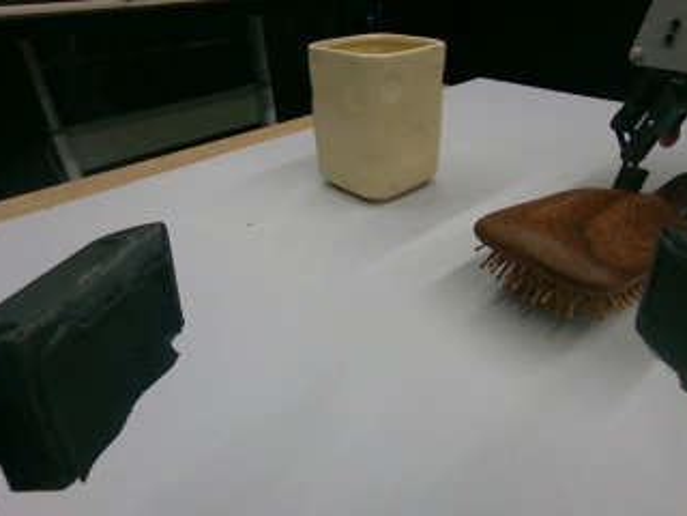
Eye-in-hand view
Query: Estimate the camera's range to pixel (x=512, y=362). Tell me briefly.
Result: Pixel (x=512, y=362) sits 22.1cm from the camera.
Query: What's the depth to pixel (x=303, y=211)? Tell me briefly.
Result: Pixel (x=303, y=211) appears at a camera distance of 36.6cm.
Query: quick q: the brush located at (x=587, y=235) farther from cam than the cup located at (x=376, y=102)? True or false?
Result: false
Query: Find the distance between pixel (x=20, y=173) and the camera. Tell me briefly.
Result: The estimated depth of pixel (x=20, y=173) from the camera is 149.7cm.
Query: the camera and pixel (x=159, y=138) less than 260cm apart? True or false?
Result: true
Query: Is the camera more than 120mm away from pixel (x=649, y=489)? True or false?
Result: true
